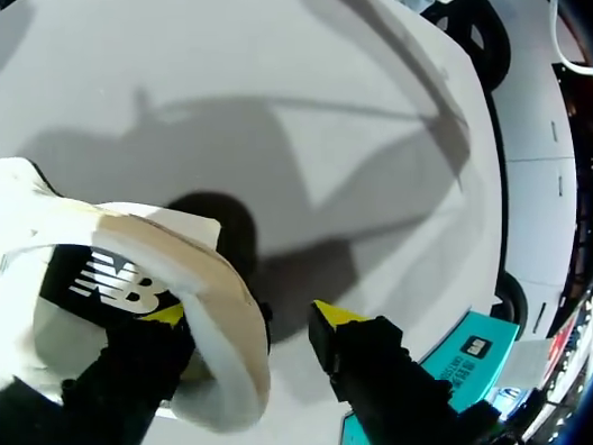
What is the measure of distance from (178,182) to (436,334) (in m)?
0.422

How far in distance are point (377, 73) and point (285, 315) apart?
0.864 ft

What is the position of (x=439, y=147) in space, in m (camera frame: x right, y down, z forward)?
(0.205, -0.101, 0.279)

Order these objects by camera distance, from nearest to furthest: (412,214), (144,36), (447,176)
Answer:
(144,36) → (412,214) → (447,176)

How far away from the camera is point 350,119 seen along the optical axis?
20.1 centimetres

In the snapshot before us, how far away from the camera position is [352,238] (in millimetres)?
208

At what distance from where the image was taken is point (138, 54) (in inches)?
4.46

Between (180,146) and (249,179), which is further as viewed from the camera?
(249,179)

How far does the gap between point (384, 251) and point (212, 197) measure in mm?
171

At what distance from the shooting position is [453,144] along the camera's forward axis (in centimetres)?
30.2

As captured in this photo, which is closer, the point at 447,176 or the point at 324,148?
the point at 324,148

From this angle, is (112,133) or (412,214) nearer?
(112,133)

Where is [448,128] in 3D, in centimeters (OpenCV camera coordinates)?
(24.4, -14.2, 29.6)

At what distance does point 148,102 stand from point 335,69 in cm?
16.7

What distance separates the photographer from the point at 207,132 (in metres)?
0.145

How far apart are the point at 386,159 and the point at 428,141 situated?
100 mm

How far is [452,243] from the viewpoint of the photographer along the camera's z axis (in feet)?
1.007

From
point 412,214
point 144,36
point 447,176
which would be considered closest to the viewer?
point 144,36

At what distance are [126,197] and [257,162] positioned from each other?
94 mm

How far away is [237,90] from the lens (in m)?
0.152

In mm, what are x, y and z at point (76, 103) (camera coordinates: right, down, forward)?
(-151, -85, 96)

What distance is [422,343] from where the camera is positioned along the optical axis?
0.298 meters

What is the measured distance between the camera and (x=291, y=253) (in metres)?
0.181
